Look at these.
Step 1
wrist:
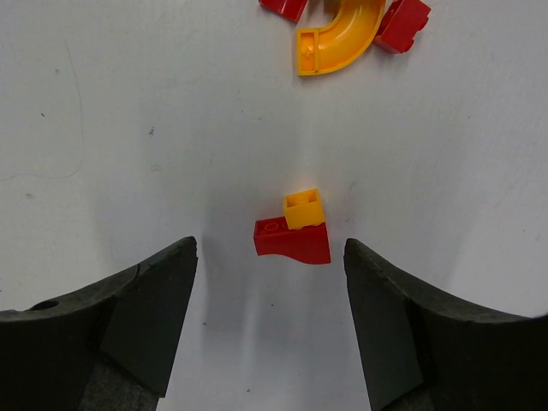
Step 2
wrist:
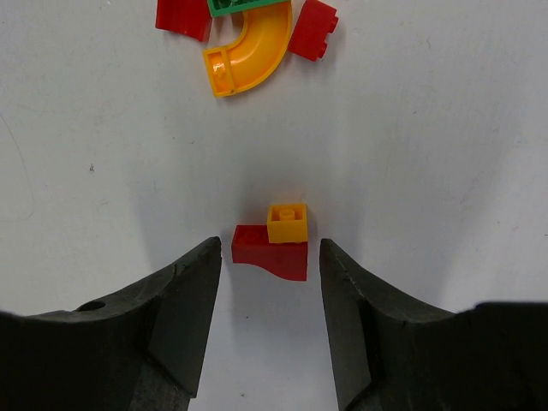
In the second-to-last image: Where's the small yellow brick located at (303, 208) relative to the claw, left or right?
Right
